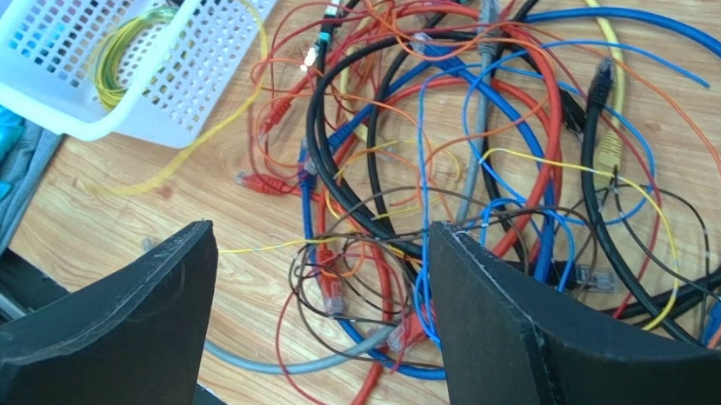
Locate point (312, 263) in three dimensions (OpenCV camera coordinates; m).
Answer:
(-0.034, 0.042, 0.390)

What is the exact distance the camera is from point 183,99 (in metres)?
0.446

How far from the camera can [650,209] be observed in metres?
0.319

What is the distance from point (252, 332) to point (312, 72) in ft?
0.658

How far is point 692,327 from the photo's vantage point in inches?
11.39

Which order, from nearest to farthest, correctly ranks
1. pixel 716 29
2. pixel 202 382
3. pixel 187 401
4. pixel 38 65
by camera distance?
pixel 187 401 < pixel 716 29 < pixel 202 382 < pixel 38 65

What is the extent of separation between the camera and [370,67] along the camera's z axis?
43.7cm

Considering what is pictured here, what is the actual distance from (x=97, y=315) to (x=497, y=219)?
0.903 feet

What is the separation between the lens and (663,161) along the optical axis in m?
0.326

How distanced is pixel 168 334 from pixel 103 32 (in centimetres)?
58.0

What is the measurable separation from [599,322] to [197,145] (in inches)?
17.69

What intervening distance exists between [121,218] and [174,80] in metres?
0.149

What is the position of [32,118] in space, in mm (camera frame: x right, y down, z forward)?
(-262, -67, 426)

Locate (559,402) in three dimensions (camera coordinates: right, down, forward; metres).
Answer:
(0.023, 0.023, 0.068)

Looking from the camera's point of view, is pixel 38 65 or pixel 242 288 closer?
pixel 242 288

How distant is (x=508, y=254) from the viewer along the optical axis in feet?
1.122

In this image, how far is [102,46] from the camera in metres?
0.576

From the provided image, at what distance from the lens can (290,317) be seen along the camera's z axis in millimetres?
387

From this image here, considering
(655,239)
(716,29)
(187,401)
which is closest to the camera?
(187,401)

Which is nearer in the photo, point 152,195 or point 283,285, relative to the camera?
point 283,285

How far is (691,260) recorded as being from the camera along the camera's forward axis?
0.302 m

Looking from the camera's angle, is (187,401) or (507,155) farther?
(507,155)

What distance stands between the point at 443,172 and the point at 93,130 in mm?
249
